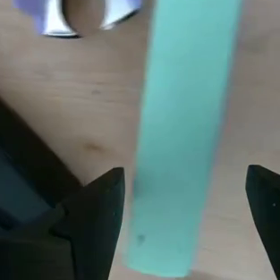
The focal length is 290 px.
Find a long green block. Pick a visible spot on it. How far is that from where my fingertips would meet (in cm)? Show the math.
Where the fingertips would meet: pixel (184, 177), depth: about 10.9 cm
Long green block: pixel (184, 126), depth: about 10.4 cm
Ahead = object depth - fingertip depth = 10.4 - 10.9 = -0.5 cm
Right of the fingertips: about 0.0 cm
Down from the fingertips: about -1.9 cm
Distance = sqrt(ahead^2 + right^2 + down^2) = sqrt((-0.5)^2 + 0.0^2 + (-1.9)^2) = 2.0 cm
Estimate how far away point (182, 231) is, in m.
0.115
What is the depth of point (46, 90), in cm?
15.5
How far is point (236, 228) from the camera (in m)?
0.174
